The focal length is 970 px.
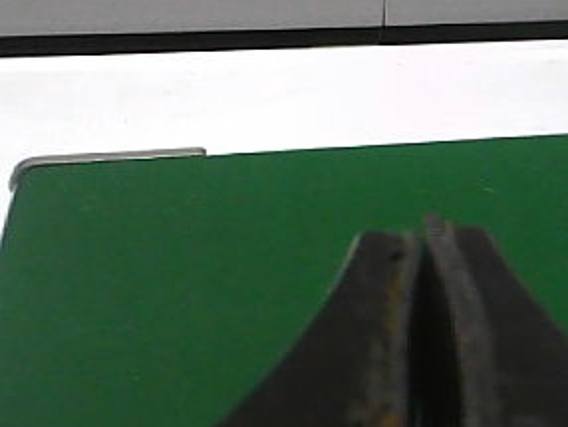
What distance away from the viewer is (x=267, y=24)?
1.993 feet

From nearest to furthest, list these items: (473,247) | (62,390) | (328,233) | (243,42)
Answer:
(473,247)
(62,390)
(328,233)
(243,42)

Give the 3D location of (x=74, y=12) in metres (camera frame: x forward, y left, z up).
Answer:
(0.599, 0.126, 0.121)

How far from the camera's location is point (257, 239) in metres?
0.396

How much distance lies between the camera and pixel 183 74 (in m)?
0.594

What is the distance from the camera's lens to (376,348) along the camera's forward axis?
0.090 meters

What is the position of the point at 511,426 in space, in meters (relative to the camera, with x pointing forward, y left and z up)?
(0.076, -0.017, -0.016)

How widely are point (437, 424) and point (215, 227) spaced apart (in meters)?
0.296

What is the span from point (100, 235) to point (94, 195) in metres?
0.023

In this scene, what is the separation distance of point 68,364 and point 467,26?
1.184 feet

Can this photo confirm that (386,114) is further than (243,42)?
No

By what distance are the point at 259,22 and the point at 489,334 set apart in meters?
0.531

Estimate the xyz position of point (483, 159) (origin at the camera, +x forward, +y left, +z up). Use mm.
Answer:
(424, -87, 23)

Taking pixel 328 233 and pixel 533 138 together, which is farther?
pixel 533 138

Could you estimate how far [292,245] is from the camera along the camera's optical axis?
39.2 centimetres

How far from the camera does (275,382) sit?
0.280ft

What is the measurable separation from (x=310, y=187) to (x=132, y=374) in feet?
0.357

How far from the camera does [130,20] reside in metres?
0.603

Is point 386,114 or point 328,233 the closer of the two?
point 328,233

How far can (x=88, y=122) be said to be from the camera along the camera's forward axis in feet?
1.845

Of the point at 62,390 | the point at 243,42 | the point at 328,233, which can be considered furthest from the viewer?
the point at 243,42

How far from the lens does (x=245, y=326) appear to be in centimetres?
36.5
